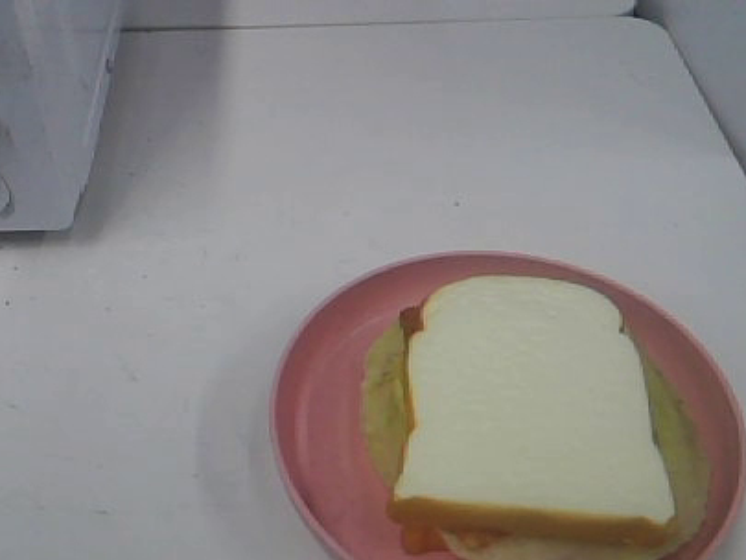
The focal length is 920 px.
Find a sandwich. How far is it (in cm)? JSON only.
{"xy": [538, 455], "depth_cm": 37.0}
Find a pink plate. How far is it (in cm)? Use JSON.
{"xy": [338, 492], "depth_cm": 41.2}
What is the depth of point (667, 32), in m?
0.675
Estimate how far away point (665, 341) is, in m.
0.441
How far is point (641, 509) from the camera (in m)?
0.355
